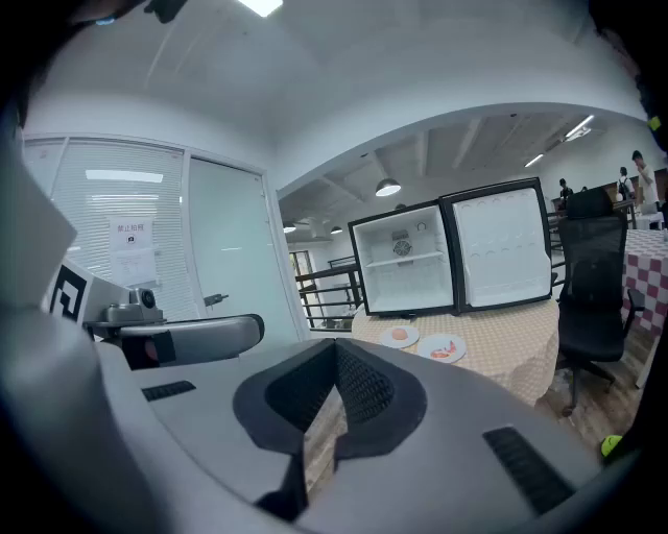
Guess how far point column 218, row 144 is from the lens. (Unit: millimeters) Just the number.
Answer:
1272
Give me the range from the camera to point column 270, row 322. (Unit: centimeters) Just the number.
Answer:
161.4
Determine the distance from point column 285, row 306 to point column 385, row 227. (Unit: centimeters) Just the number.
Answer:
151.6
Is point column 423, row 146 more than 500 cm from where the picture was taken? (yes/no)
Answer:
no
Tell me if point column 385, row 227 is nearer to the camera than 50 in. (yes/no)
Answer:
yes
